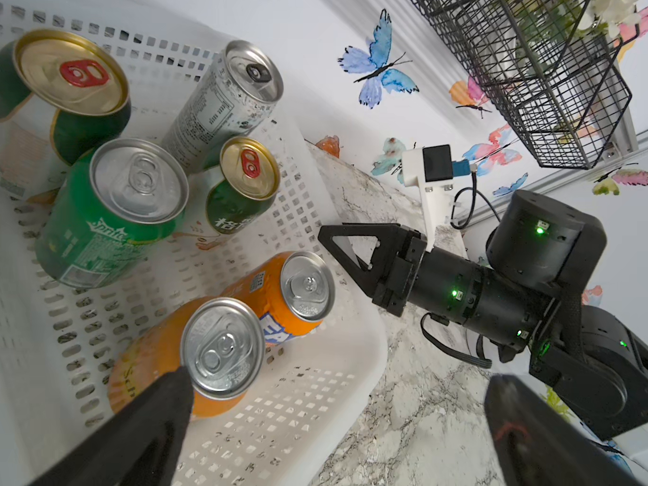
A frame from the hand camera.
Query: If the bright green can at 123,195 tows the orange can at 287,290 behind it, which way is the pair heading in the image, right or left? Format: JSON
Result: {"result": "left"}
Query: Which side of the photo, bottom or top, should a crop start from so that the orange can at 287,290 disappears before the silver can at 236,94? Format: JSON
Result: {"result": "bottom"}
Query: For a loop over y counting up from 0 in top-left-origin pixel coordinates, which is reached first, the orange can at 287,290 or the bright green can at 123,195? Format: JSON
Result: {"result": "the bright green can"}
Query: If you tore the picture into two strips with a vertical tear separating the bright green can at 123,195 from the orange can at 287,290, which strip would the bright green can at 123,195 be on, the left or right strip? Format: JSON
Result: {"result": "left"}
